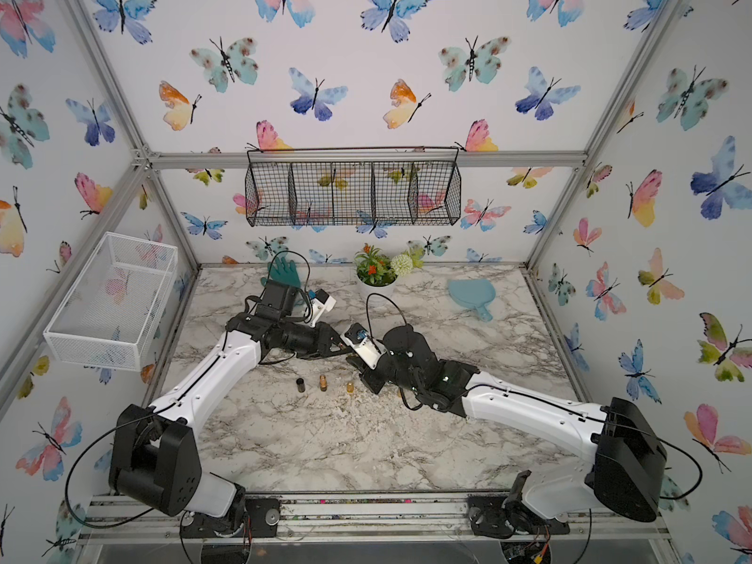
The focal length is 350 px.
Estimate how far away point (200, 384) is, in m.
0.486
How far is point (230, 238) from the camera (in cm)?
119.2
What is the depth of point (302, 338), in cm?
69.7
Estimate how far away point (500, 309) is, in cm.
111.5
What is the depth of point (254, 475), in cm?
81.5
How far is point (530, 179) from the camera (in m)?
1.028
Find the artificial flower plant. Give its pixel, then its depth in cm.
(373, 267), 100.3 cm
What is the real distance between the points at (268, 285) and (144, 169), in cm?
56.4
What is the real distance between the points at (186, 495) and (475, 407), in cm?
42.1
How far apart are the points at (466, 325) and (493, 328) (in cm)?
8.0
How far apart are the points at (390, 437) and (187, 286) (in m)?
0.848
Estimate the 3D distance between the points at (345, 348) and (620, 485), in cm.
48.1
